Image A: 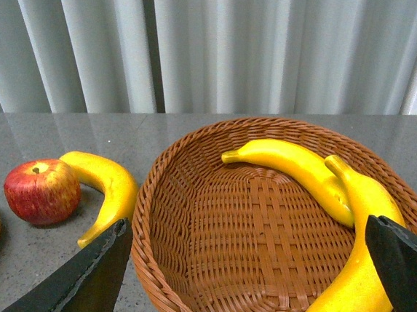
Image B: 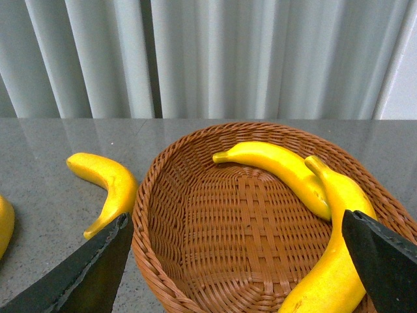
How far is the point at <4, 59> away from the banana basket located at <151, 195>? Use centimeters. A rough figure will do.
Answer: The 3D distance between the point at <4, 59> and the banana basket located at <151, 195> comes to 57 centimeters.
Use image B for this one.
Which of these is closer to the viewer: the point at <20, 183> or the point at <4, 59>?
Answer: Between the point at <20, 183> and the point at <4, 59>, the one that comes first in depth is the point at <20, 183>.
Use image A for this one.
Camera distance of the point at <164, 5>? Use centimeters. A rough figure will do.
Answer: The estimated depth of the point at <164, 5> from the camera is 53 centimeters.
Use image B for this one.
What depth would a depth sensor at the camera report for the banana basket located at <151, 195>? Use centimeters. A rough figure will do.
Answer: The estimated depth of the banana basket located at <151, 195> from the camera is 27 centimeters.
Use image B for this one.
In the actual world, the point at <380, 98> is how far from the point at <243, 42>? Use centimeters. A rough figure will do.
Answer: The point at <380, 98> and the point at <243, 42> sit about 35 centimeters from each other.
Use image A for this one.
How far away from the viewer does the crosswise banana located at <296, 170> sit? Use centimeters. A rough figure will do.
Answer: The crosswise banana located at <296, 170> lies at roughly 36 centimeters from the camera.
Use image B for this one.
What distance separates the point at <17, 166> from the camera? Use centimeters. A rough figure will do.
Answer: Looking through the camera, the point at <17, 166> is about 44 centimeters away.
